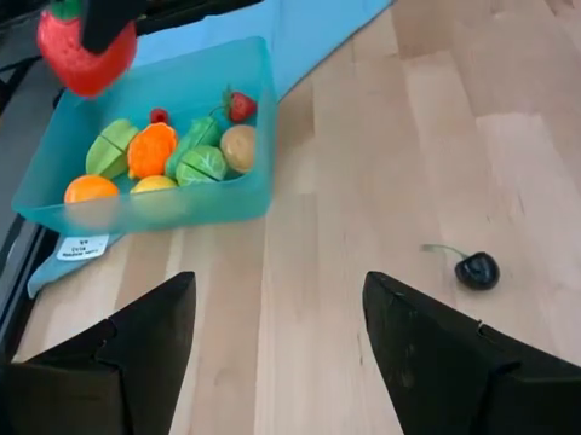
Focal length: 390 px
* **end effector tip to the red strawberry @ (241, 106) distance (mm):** 324
